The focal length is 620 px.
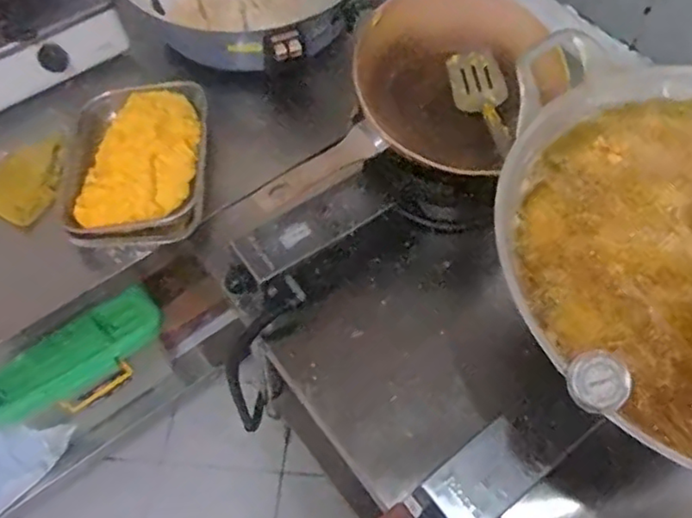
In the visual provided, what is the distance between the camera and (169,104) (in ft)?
3.219

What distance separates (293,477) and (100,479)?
0.440m

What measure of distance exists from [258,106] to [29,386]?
65.4cm

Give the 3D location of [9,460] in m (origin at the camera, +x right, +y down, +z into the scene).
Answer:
(-0.630, 0.379, 1.211)

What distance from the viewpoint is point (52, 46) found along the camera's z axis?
1.030 metres

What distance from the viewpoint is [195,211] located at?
0.928m

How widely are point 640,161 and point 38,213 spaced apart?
0.854m

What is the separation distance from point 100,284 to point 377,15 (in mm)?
550

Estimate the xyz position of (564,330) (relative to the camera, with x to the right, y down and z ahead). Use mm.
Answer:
(218, 72, 608)

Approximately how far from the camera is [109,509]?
1380 millimetres

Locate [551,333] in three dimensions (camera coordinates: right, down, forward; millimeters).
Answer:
(204, 74, 605)

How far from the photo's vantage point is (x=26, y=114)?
1.085 meters

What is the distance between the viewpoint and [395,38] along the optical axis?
0.878 m

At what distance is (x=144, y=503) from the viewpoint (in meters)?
1.382

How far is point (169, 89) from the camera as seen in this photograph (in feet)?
3.304

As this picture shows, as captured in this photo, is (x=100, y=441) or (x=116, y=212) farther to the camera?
(x=100, y=441)

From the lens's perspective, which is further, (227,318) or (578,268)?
(227,318)

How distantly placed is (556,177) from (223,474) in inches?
40.64

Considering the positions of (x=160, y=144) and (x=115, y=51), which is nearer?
(x=160, y=144)

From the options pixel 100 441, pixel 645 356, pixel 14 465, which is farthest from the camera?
pixel 100 441

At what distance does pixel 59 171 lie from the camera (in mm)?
986

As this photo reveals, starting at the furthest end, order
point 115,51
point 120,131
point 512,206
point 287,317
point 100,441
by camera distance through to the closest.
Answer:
point 100,441 > point 115,51 > point 120,131 > point 287,317 > point 512,206

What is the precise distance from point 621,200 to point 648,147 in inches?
3.13
